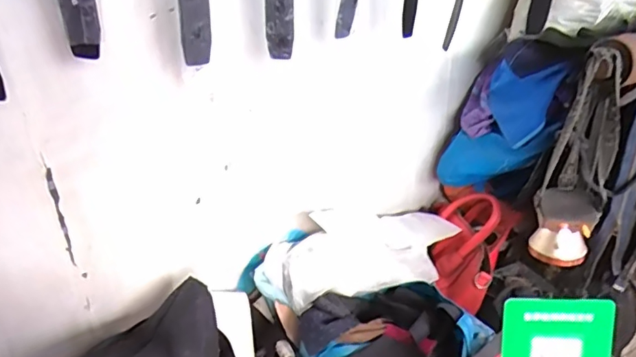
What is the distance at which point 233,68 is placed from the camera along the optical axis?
66.3cm

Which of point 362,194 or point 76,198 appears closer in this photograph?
point 76,198

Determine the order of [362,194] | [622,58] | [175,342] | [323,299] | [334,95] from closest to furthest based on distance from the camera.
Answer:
[622,58], [175,342], [323,299], [334,95], [362,194]

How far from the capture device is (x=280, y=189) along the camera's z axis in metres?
0.880

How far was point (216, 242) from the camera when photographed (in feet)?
2.751

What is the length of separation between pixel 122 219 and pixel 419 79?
21.67 inches

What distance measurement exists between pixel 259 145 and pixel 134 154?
0.626ft

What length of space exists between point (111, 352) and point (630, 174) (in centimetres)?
73.6

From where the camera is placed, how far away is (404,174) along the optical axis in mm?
1026

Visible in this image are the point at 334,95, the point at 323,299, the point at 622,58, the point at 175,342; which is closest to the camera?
the point at 622,58

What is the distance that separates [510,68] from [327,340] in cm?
51.0

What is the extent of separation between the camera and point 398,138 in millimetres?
985

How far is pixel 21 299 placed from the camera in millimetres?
664

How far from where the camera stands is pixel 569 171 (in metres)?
0.731

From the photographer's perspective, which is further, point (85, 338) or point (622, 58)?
point (85, 338)

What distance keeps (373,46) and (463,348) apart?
1.507 ft

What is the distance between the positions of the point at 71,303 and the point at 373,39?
582 mm

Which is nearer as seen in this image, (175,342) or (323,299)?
(175,342)

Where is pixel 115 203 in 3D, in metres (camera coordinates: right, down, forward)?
(-0.293, 0.036, 0.742)

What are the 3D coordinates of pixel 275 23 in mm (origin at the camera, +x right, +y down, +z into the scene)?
(-53, -191, 635)

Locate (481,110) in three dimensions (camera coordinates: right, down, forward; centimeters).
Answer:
(28.5, -11.9, 89.8)

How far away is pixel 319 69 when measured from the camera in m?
0.775

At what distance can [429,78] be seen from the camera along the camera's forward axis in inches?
36.59
